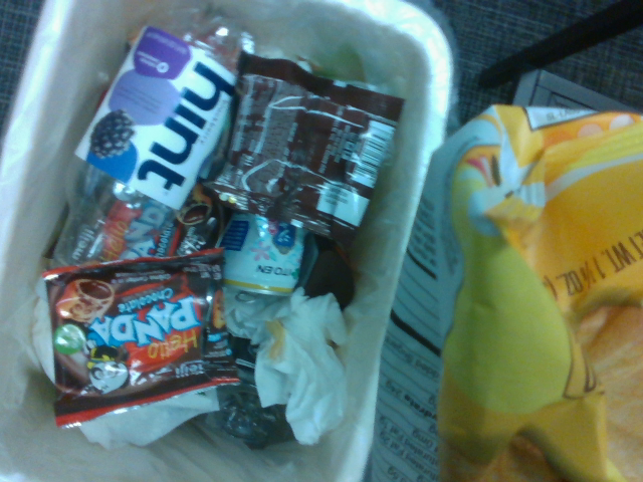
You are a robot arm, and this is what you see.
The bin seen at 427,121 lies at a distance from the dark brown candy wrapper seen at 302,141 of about 7 centimetres.
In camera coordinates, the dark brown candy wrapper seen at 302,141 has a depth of 36 centimetres.
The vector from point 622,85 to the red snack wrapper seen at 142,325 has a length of 65 centimetres.
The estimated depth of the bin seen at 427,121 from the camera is 33 centimetres.
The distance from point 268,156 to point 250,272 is 7 centimetres.
